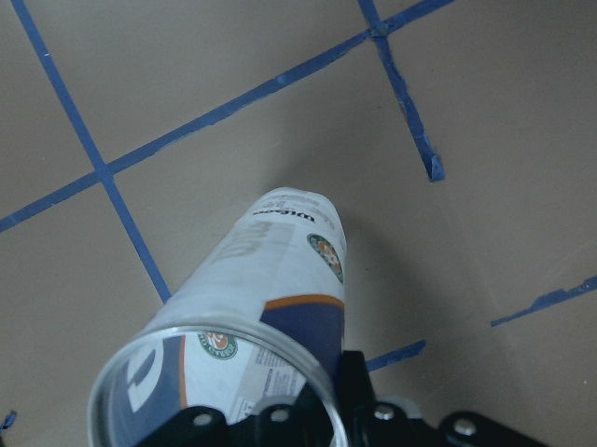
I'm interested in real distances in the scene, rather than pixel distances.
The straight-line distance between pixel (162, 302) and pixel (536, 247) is 31 cm.
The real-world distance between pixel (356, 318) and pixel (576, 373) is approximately 18 cm.
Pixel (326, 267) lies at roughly 20 cm from the camera.
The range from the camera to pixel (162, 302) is 38 cm.
